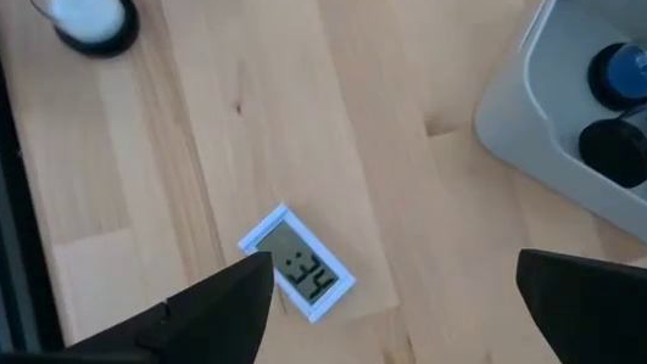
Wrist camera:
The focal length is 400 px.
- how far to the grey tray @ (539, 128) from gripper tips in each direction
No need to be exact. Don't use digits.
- Seven centimetres right; two centimetres up; ten centimetres forward.
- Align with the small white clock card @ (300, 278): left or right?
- Left.
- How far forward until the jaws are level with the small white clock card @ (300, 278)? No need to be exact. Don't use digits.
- Ten centimetres.
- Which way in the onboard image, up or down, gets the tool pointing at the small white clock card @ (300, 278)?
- Down.
